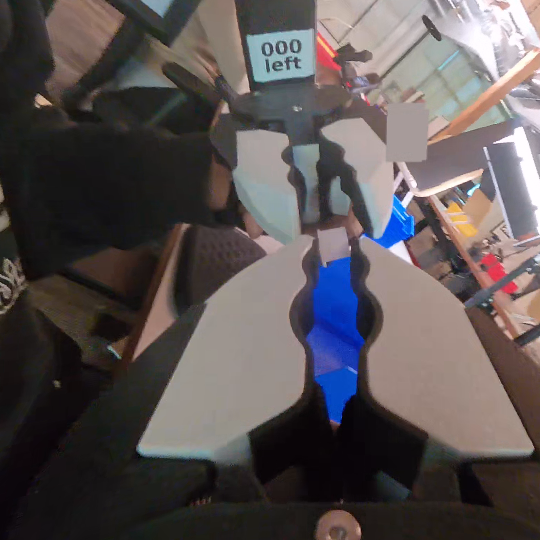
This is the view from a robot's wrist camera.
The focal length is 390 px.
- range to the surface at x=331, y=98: 230 mm
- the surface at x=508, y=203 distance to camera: 842 mm
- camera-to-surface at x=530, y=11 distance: 3878 mm
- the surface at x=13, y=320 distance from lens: 312 mm
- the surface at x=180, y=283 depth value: 409 mm
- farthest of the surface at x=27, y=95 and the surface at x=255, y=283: the surface at x=27, y=95
